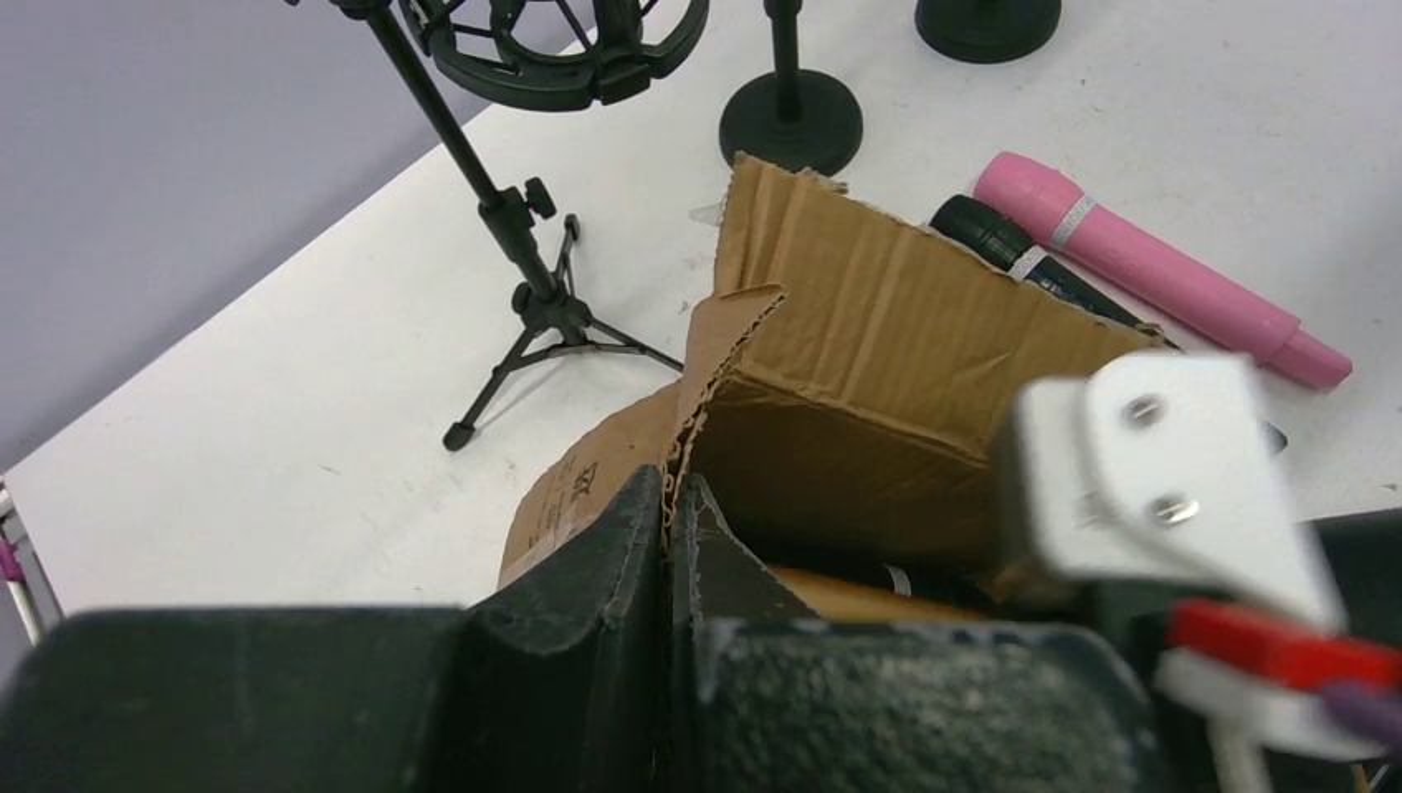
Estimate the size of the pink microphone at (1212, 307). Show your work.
Actual size ≈ 23.6 cm
Edge pixels: (985, 168), (1336, 383)
Size in pixels = √((1336 − 985)² + (383 − 168)²) = 412 px
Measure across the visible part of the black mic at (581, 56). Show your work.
Actual size ≈ 7.7 cm
Edge pixels: (430, 56), (686, 56)
Size in pixels = 686 − 430 = 256 px
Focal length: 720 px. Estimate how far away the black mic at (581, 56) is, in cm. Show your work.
Depth = focal length × actual size ÷ size in pixels = 720 × 7.7 ÷ 256 = 21.7 cm
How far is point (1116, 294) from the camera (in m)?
0.457
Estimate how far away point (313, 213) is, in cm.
58.6
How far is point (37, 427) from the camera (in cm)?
54.0
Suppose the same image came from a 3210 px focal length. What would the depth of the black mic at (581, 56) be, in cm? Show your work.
Depth = focal length × actual size ÷ size in pixels = 3210 × 7.7 ÷ 256 = 96.6 cm
